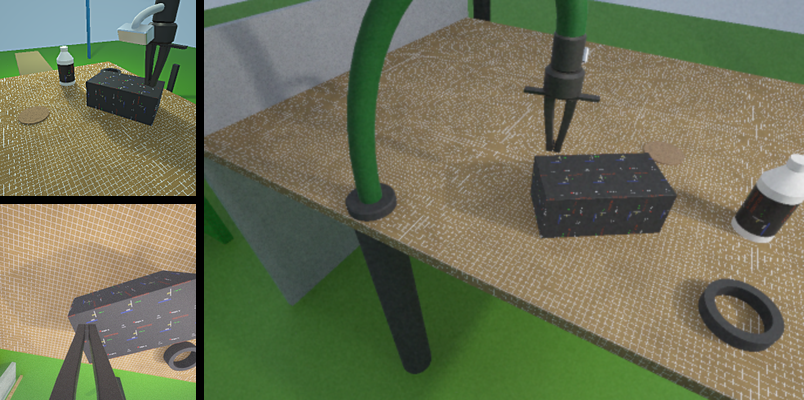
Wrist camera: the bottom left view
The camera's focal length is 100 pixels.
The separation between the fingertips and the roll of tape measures 414 mm.
